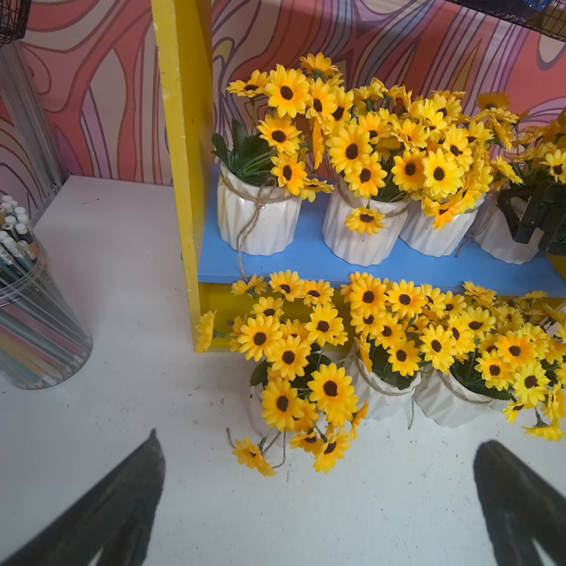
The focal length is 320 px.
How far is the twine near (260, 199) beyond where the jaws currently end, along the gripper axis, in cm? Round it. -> 24
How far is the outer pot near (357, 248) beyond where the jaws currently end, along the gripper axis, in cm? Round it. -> 27
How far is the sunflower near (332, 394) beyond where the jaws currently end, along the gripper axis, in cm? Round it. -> 12
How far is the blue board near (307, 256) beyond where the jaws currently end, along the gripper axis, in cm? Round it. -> 27
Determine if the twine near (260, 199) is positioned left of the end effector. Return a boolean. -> True
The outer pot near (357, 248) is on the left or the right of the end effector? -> right
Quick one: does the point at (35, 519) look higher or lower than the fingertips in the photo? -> Lower
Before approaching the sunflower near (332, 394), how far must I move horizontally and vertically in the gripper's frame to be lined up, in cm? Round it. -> right by 1; down by 10
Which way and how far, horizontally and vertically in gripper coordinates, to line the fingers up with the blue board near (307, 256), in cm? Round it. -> left by 1; down by 6
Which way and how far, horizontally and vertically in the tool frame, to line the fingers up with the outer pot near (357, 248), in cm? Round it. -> right by 5; down by 4
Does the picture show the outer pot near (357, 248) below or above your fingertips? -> Above
